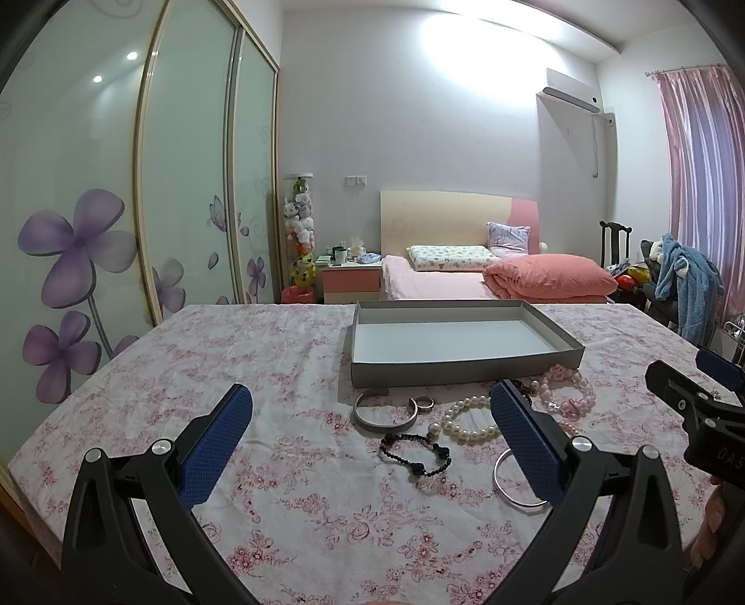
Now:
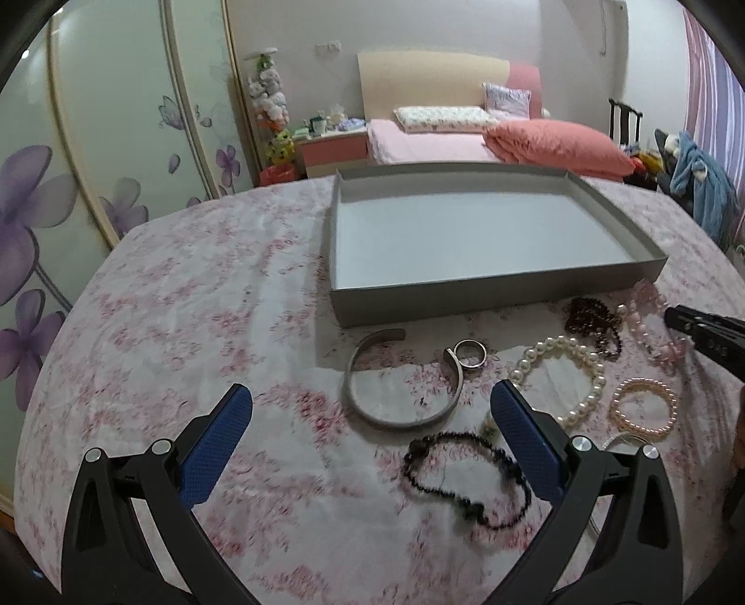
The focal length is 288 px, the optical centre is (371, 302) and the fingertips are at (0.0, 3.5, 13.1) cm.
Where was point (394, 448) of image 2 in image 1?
[376, 439]
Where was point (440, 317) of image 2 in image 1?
[409, 387]
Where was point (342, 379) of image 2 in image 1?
[351, 409]
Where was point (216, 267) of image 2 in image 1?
[271, 349]
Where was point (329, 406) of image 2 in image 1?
[343, 419]
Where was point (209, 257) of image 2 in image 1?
[265, 342]
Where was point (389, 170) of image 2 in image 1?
[397, 304]
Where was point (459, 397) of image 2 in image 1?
[415, 420]
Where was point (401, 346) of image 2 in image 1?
[385, 398]
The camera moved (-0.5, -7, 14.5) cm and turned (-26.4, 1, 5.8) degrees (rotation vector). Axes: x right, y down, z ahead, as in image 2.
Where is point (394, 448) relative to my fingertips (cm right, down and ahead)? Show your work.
Same point in image 1: (376, 439)
Lens distortion: small
Corrected for the turn = (376, 439) rotated by (26.4, -1, -5.8) degrees = (377, 297)
Disparity in y = 297 - 448 = -151 px
Pixels from centre = 297 - 302 = -5 px
Depth = (focal length × move down - pixels from centre × move ahead) / disparity = (288 × (-7) - (-5) × 14.5) / (-151) = (-2016 - (-72.5)) / (-151) = -1943.5 / (-151) = 12.9 cm
Right of the camera ≈ 1.1 cm
Down from the camera ≈ 7.3 cm
From the fingertips = (right, down, depth) - fingertips = (1.1, 7.3, 12.9) - (0.0, 3.5, 13.1) = (1.1, 3.8, -0.2) cm
Between the fingers? no
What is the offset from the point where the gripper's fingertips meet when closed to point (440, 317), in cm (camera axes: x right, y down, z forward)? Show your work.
Same point in image 1: (409, 387)
Lens distortion: small
Corrected for the turn = (409, 387) rotated by (26.4, -1, -5.8) degrees = (404, 248)
Disparity in y = 248 - 317 = -69 px
Pixels from centre = 248 - 302 = -54 px
Depth = (focal length × move down - pixels from centre × move ahead) / disparity = (288 × (-7) - (-54) × 14.5) / (-69) = (-2016 - (-783)) / (-69) = -1233 / (-69) = 17.9 cm
Right of the camera = (x - centre x) × depth / focal length = (440 - 371) × 17.9 / 288 = 4.3 cm
Down from the camera = (y - centre y) × depth / focal length = (317 - 302) × 17.9 / 288 = 0.9 cm
From the fingertips = (right, down, depth) - fingertips = (4.3, 0.9, 17.9) - (0.0, 3.5, 13.1) = (4.3, -2.6, 4.8) cm
Between the fingers? no
